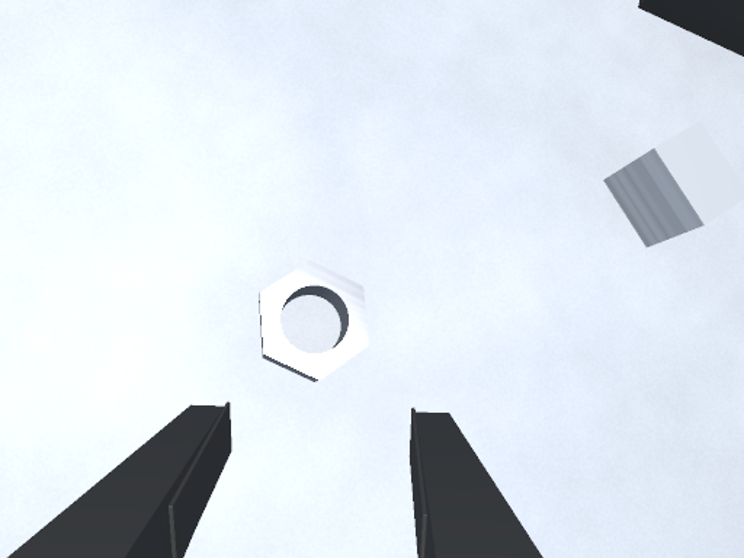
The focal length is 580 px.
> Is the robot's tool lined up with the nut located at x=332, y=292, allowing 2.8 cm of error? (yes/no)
Yes
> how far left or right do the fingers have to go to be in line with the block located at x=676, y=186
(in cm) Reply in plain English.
The left/right gap between the gripper fingers and the block located at x=676, y=186 measures 9.2 cm to the right.
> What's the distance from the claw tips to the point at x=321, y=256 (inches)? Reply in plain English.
The distance separating the point at x=321, y=256 from the fingertips is 2.4 in.
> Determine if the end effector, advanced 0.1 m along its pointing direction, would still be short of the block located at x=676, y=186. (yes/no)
No
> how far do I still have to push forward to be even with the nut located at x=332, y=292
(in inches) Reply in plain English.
Only counting the approach direction, the nut located at x=332, y=292 is forward of the fingertip plane by 1.6 in.
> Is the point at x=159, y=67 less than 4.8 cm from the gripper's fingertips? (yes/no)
No
